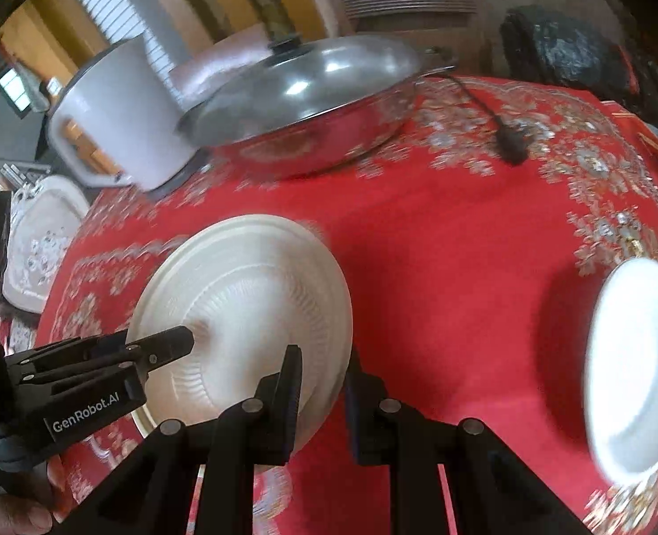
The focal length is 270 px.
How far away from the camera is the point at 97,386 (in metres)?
0.066

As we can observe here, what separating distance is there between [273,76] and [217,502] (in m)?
0.410

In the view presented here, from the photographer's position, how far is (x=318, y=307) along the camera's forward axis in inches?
6.06

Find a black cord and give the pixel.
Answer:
[503, 128]

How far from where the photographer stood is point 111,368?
82mm

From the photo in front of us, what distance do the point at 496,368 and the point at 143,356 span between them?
0.646 feet

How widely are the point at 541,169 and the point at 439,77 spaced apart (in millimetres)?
220

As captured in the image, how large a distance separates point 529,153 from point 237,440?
1.016 ft

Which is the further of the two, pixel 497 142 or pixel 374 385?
pixel 497 142

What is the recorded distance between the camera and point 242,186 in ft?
0.943

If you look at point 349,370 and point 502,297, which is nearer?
point 349,370

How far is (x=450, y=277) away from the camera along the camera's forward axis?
0.556 ft

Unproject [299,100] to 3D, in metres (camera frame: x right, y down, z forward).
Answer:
(-0.037, -0.221, 0.313)

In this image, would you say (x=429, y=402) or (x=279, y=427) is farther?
(x=429, y=402)

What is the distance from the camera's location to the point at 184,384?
15.2 centimetres

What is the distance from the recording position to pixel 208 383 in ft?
0.522

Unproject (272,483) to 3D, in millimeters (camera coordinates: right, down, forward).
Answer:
(-35, 137, 132)

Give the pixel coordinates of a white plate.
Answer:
(635,373)

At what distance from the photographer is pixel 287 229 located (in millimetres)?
152
